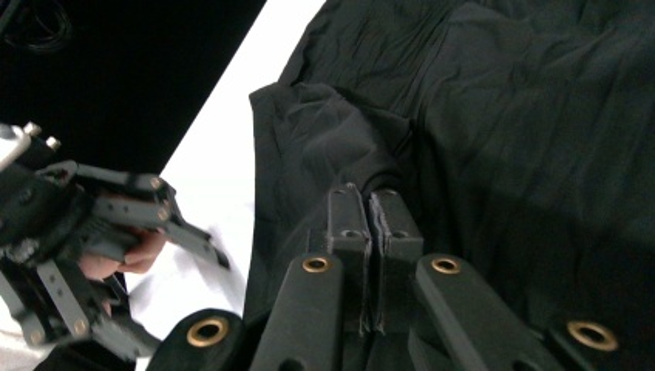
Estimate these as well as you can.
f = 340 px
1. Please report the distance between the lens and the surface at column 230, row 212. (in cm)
About 29.4 centimeters.
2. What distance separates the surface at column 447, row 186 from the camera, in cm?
About 14.8 centimeters.
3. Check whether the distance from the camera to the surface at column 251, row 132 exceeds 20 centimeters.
Yes.
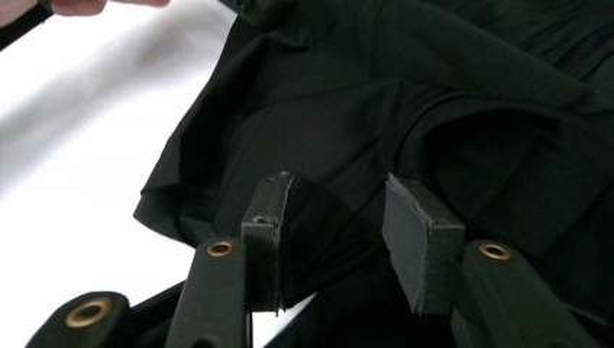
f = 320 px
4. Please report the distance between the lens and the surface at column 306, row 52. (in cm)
About 17.5 centimeters.
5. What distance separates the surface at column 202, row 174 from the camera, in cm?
About 16.1 centimeters.
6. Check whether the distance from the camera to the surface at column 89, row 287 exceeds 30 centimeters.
No.
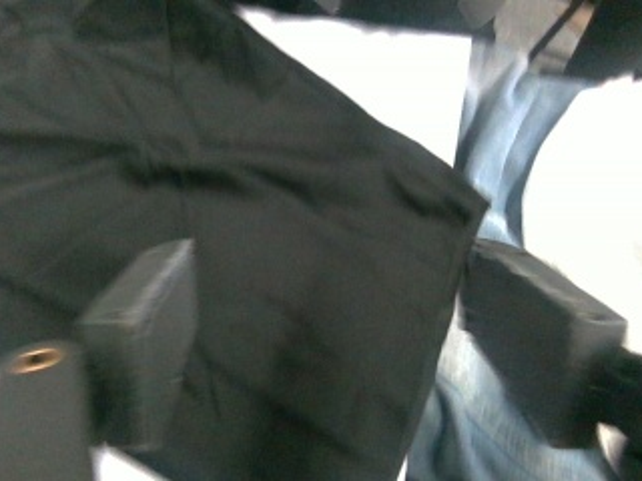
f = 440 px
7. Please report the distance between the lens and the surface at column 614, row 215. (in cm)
About 29.7 centimeters.
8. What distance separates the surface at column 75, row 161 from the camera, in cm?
About 17.7 centimeters.
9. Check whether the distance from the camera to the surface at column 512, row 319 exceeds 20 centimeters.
No.
